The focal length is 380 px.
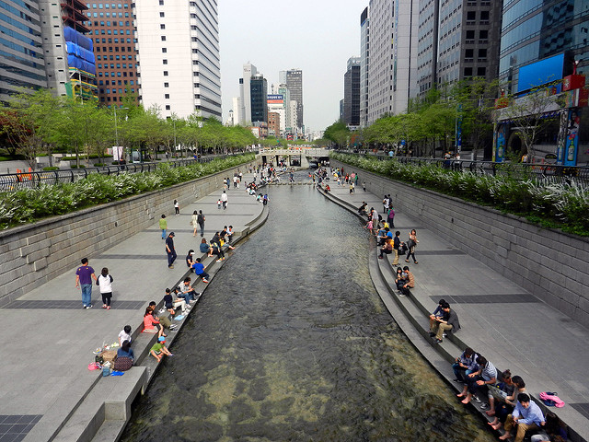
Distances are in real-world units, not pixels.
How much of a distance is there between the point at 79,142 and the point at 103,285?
127 ft

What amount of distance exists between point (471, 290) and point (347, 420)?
8.19m

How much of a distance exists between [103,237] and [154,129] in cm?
3839

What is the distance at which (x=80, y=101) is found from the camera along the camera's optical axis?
47.1 metres

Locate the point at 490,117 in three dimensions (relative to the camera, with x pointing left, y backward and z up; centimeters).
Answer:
(-2269, -4350, 1196)

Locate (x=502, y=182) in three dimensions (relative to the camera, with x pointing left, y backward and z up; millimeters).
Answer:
(-9503, -17172, 1741)

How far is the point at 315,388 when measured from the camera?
400 inches

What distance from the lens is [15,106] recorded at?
35406mm

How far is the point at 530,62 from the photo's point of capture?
133ft

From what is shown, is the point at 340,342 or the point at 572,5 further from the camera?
the point at 572,5

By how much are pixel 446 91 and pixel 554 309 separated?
49208mm

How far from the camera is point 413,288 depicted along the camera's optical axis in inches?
596

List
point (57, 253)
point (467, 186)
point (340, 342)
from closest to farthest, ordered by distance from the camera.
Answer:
1. point (340, 342)
2. point (57, 253)
3. point (467, 186)

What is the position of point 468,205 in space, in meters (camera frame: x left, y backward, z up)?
(-9.21, -19.89, 0.80)

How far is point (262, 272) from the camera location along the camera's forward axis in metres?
19.8

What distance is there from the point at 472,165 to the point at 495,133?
975 inches

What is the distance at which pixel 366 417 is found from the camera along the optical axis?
909cm

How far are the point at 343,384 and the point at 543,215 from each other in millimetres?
10139

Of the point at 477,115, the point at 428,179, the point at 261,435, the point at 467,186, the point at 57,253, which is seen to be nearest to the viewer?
the point at 261,435

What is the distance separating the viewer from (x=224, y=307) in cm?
1543

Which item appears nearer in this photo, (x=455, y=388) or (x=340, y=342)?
(x=455, y=388)

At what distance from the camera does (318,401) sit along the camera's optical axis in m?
9.66

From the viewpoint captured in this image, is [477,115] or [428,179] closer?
[428,179]
